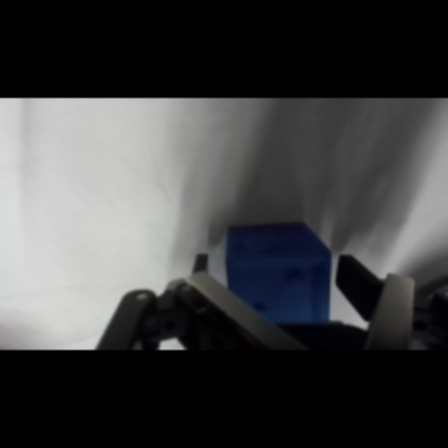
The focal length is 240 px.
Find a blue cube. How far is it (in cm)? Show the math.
Location: (283, 271)
Endpoints: (229, 274), (329, 274)
Span in the image = 329 - 229 = 100 px
Actual span ≈ 5.3 cm
Distance from the camera = focal length · actual span / span in the image = 240 · 5.3 / 100 = 12.7 cm
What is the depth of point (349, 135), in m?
0.155
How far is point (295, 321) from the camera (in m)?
0.139
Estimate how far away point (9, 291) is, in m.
0.197
